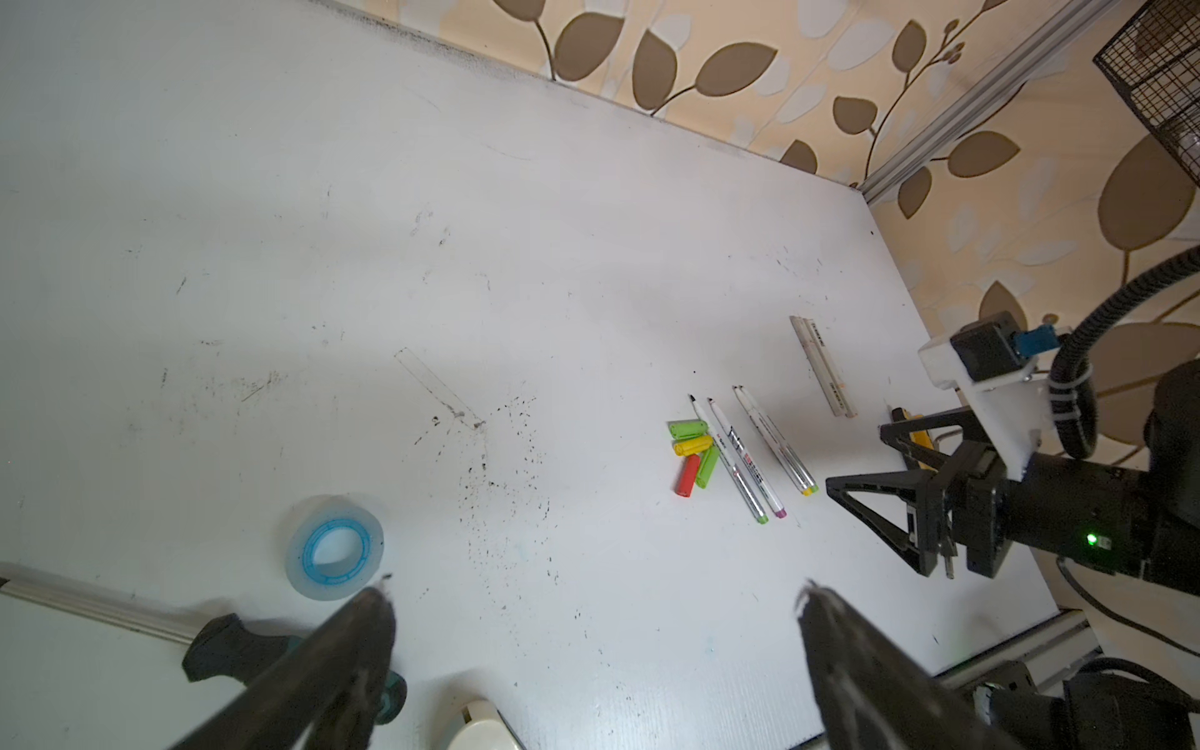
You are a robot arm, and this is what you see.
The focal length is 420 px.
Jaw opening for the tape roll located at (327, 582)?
5.1 cm
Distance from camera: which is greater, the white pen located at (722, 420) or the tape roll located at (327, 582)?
The white pen
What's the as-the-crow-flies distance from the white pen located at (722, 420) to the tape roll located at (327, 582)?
35.7 cm
